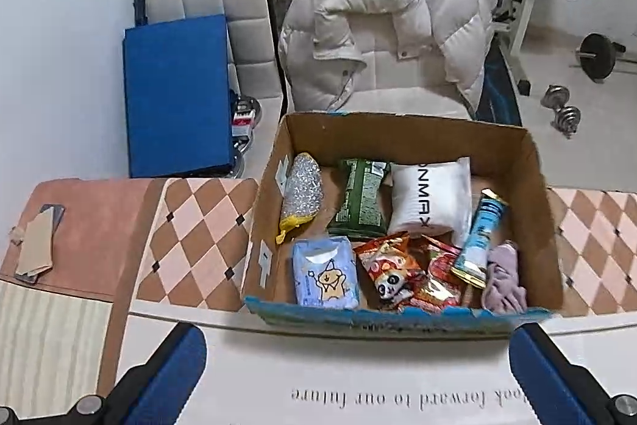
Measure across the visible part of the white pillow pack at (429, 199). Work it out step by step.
Real size ≈ 10.7 cm
Edge pixels: (391, 198), (472, 202)
Apparent size = √((472 - 391)² + (202 - 198)²) = 81 px
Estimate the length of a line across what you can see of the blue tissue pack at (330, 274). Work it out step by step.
Real size ≈ 7.4 cm
Edge pixels: (293, 279), (356, 271)
Apparent size = √((356 - 293)² + (279 - 271)²) = 64 px
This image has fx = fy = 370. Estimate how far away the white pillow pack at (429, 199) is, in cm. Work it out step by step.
Distance = focal length · real size / apparent size = 370 · 10.7 / 81 = 48.9 cm
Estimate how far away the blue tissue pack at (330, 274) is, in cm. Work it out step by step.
Distance = focal length · real size / apparent size = 370 · 7.4 / 64 = 42.8 cm
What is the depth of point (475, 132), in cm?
47.4
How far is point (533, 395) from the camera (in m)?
0.091
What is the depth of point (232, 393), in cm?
39.8
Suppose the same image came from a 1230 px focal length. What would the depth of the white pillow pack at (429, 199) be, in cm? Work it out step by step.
Distance = focal length · real size / apparent size = 1230 · 10.7 / 81 = 162.5 cm
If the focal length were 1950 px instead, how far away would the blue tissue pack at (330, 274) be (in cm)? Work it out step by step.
Distance = focal length · real size / apparent size = 1950 · 7.4 / 64 = 225.5 cm
